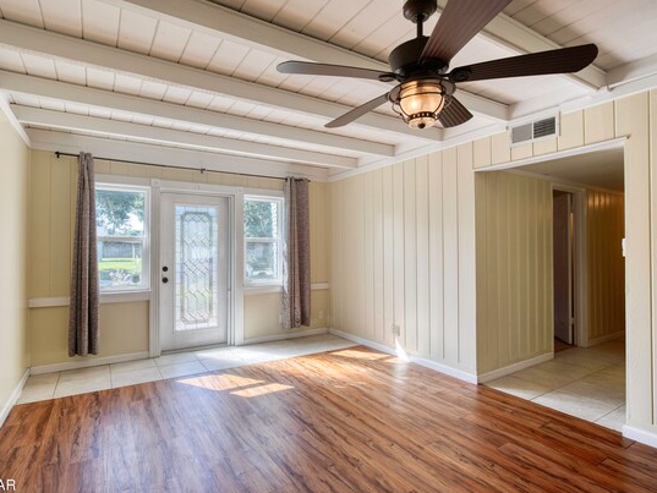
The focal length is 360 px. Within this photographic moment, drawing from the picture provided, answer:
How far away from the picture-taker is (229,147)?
3.91 meters

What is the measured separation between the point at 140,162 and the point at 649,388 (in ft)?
16.3

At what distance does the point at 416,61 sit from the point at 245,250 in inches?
149

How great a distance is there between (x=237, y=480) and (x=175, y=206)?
329 centimetres

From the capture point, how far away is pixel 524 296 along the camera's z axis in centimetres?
405

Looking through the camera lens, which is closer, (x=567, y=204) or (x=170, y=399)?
(x=170, y=399)

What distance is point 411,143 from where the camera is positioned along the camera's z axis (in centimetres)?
415

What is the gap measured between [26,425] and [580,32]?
14.7ft

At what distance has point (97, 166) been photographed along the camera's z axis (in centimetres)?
385

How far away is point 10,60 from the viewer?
220cm

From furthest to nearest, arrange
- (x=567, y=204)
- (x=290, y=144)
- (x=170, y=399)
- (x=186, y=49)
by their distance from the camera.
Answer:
(x=567, y=204) > (x=290, y=144) > (x=170, y=399) > (x=186, y=49)

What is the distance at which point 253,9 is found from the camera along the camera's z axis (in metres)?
1.82

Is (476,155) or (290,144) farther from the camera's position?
(290,144)

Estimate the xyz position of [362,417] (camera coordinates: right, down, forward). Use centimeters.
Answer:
(26, 134, 285)

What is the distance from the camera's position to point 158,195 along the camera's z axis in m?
4.19

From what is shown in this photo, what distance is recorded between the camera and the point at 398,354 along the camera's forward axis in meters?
4.42

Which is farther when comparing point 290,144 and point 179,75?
point 290,144

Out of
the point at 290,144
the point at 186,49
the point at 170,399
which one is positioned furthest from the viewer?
the point at 290,144

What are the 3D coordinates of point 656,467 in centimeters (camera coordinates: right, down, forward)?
(195, 132, 228)

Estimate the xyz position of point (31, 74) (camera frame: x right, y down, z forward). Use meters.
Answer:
(-2.05, -1.19, 2.39)

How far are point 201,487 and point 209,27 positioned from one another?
2439mm

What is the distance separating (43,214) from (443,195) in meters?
4.15

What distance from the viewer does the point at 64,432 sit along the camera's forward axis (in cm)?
249
